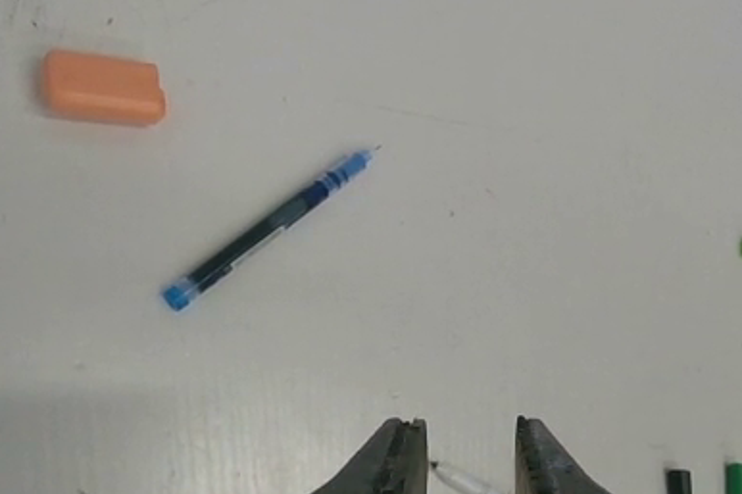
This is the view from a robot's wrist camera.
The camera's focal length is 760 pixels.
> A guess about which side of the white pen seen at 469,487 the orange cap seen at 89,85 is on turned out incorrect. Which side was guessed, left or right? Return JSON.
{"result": "right"}
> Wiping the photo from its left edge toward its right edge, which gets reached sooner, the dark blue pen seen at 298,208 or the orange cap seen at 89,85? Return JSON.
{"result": "the orange cap"}
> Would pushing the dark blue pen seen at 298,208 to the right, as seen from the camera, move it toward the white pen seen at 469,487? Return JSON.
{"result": "yes"}
